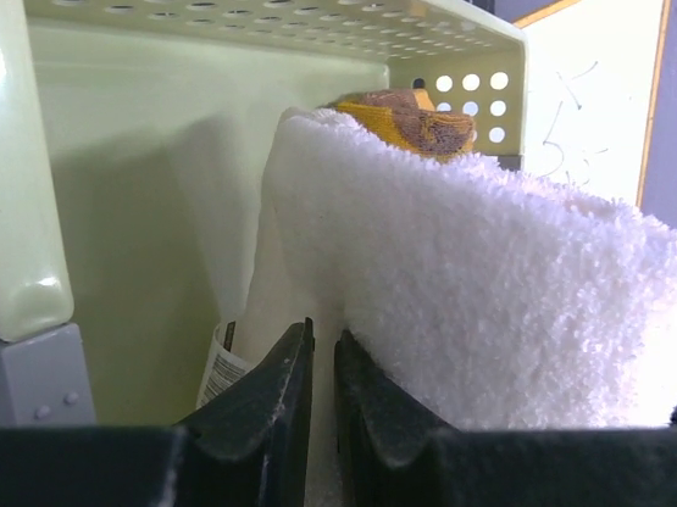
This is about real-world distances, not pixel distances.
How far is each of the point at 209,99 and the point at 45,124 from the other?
0.223 ft

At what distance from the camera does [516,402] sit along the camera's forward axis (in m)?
0.108

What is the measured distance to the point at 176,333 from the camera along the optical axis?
0.657 feet

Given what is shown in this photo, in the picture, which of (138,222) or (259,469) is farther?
(138,222)

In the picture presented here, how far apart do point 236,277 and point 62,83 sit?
0.102 meters

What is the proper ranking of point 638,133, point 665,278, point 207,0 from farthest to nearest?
point 638,133 → point 207,0 → point 665,278

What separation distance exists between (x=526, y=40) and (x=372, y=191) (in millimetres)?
199

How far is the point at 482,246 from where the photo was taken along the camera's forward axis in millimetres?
108

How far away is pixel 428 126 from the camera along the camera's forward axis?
0.220 meters

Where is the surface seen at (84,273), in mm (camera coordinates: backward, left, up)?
(-164, 80, -6)

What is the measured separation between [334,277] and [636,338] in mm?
65

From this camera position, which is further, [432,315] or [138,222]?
[138,222]

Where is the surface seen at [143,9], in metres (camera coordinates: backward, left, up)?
(-0.145, 0.054, 0.067)

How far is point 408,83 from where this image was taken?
0.322 m

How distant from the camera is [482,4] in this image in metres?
0.487

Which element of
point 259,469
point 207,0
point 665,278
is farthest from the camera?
point 207,0

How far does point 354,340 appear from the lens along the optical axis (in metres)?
0.126

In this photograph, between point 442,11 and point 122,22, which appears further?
point 442,11

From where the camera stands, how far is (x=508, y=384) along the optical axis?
0.108 m

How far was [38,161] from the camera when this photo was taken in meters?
0.073

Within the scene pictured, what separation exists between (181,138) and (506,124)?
18.6 cm

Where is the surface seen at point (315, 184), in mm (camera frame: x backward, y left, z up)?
(-130, 6, 17)

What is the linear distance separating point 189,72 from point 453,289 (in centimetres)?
13.6
